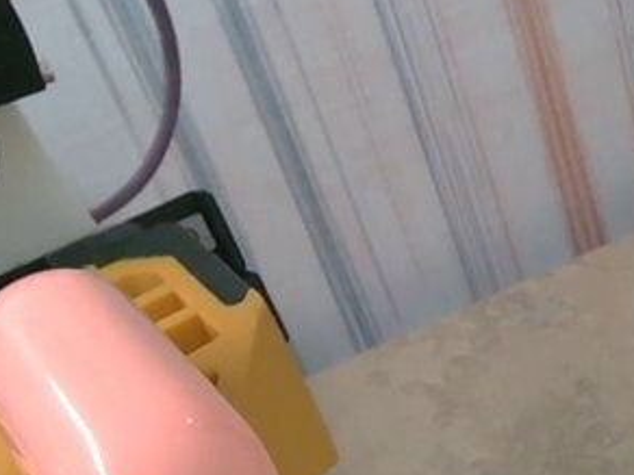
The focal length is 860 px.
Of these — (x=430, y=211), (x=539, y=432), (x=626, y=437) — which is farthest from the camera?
(x=430, y=211)

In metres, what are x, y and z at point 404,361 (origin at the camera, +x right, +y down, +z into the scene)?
(0.070, 0.097, 0.668)

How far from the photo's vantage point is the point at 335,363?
0.776 meters

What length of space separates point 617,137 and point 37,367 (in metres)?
0.719

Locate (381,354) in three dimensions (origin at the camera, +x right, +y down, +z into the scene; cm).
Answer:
(5.3, 9.4, 68.7)

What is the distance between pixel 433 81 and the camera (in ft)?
2.323

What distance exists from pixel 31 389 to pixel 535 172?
686 mm

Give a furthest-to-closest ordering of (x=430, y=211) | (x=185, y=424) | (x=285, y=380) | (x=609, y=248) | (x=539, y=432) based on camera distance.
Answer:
(x=430, y=211)
(x=609, y=248)
(x=539, y=432)
(x=285, y=380)
(x=185, y=424)

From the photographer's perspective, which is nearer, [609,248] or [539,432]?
[539,432]

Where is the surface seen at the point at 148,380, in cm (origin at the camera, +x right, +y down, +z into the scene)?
(-1.8, 1.6, 9.8)

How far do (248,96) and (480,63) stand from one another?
0.636ft

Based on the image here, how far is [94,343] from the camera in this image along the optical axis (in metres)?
0.105

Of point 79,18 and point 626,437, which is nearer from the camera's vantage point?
point 626,437

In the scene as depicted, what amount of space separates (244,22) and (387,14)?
0.370 feet

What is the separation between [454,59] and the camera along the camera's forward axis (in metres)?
0.705

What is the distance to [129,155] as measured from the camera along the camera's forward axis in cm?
68.1

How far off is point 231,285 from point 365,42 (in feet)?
1.842

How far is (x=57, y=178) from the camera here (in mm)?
197

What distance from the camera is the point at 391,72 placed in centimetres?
70.1

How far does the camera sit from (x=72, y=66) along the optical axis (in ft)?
2.182

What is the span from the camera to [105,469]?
0.299ft

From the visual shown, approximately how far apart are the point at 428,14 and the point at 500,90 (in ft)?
0.297
